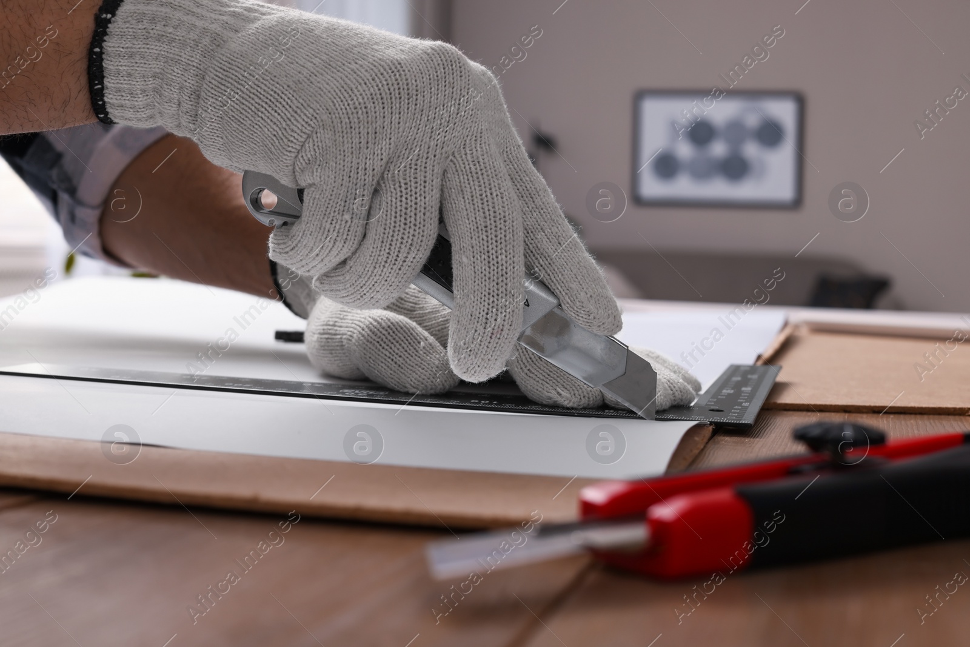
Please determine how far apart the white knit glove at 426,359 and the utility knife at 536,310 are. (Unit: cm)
Approximately 6.0 cm
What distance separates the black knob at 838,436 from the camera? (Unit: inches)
Approximately 12.6 in
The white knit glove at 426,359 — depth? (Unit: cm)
Approximately 46.4 cm
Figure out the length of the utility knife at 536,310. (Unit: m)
Approximately 0.164 m
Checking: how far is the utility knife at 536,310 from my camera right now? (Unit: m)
Approximately 0.424 m
